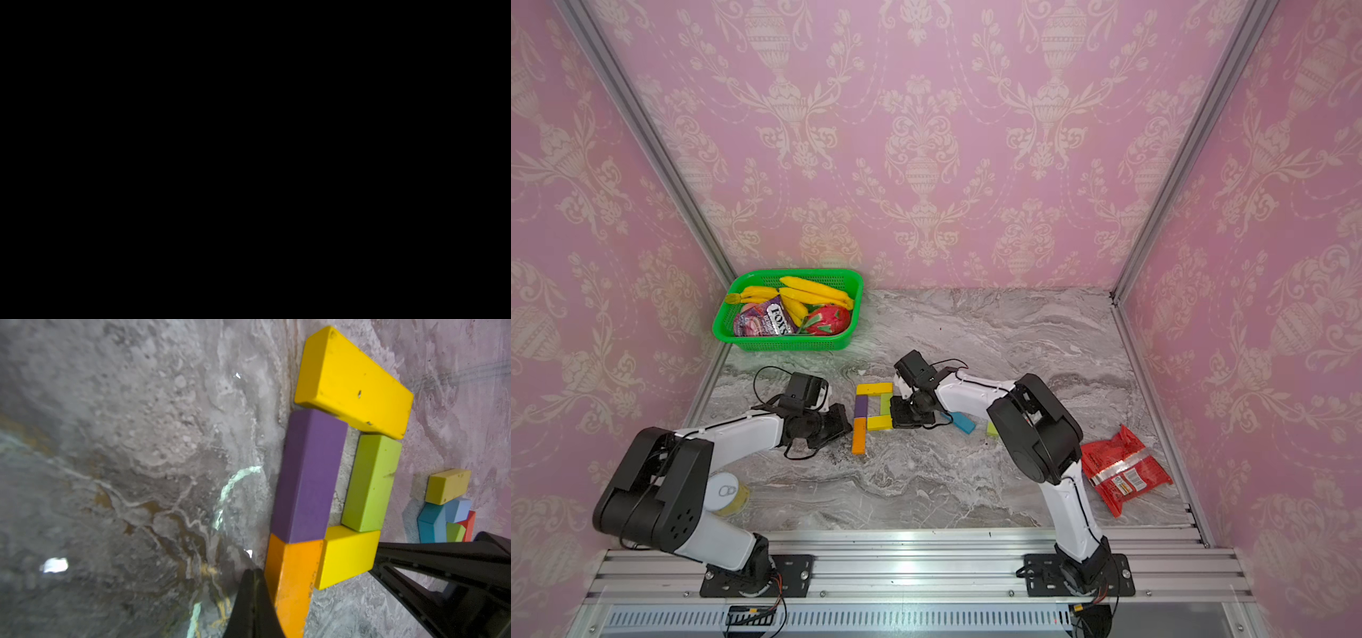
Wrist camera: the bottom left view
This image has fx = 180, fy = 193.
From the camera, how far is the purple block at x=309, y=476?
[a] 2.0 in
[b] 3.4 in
b
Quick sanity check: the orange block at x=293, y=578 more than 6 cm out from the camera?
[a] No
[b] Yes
b
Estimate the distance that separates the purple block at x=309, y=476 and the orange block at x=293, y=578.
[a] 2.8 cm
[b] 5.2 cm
b
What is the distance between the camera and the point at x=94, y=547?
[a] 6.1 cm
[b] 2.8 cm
a
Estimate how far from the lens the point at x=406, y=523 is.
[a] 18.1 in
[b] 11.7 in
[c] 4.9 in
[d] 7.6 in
d
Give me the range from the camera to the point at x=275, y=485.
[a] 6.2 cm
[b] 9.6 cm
b
